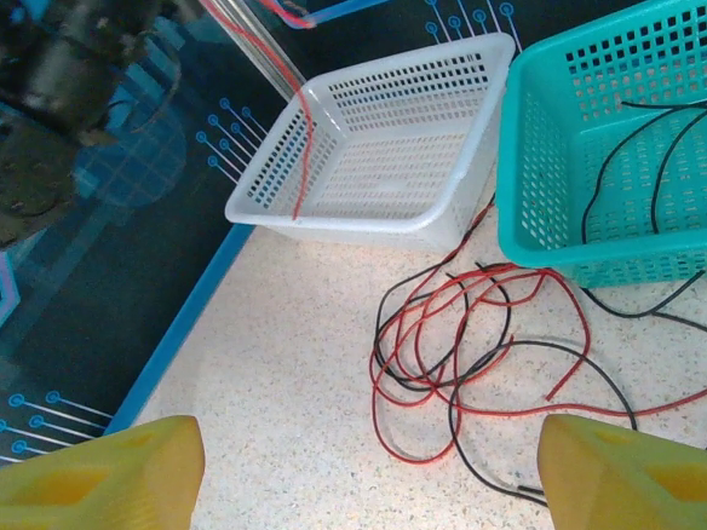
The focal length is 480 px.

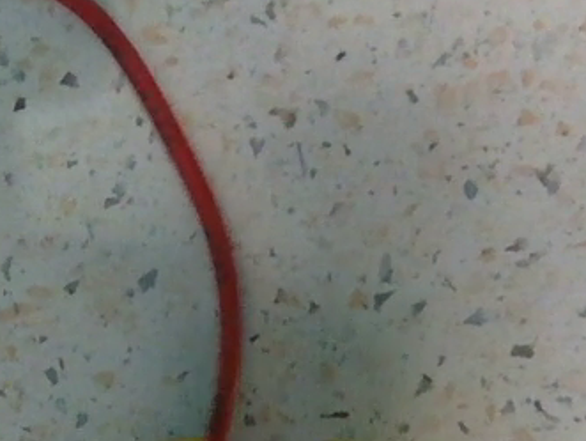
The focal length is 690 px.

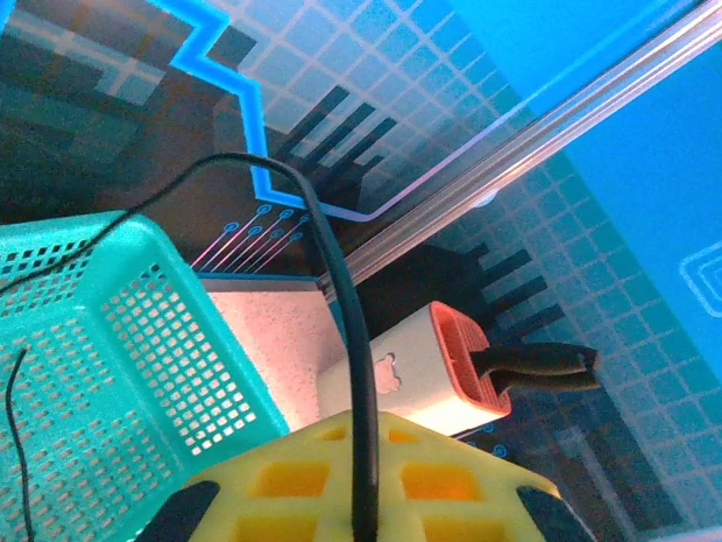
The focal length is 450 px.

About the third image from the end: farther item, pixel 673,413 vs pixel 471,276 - Pixel 471,276.
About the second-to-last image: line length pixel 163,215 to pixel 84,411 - 3 cm.
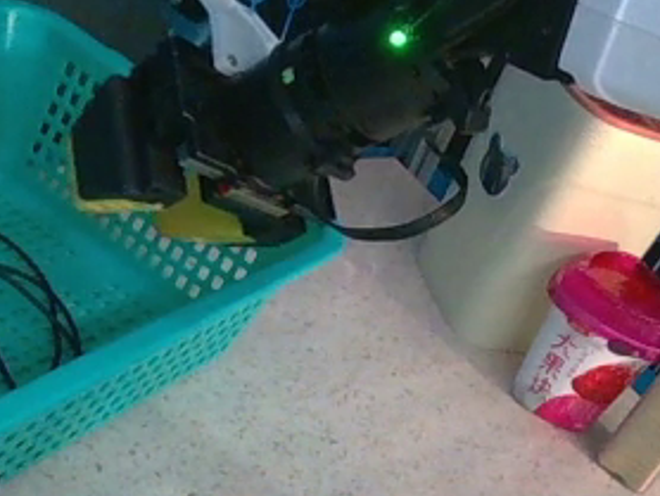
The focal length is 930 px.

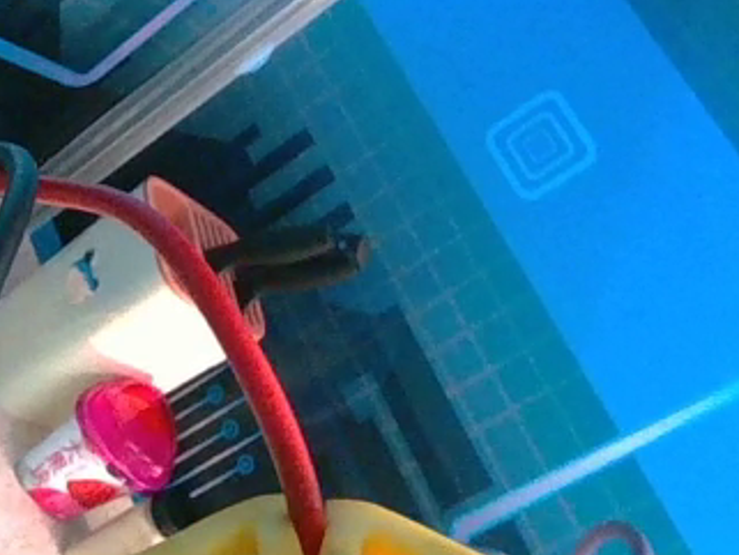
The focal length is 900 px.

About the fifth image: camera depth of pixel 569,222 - 76 cm.
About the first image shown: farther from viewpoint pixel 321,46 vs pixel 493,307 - Pixel 321,46.
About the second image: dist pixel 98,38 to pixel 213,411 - 6 cm.
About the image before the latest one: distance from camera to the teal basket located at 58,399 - 36 cm.
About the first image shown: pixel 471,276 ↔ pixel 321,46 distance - 51 cm.
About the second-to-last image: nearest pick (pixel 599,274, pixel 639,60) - Pixel 639,60.
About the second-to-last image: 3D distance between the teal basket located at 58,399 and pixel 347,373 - 27 cm.
